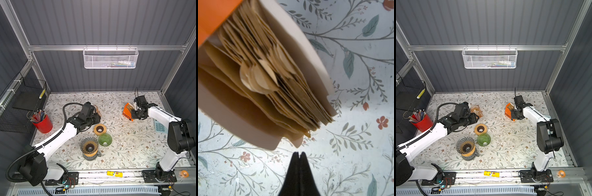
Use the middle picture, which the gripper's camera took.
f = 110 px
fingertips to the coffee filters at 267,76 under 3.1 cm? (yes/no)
no
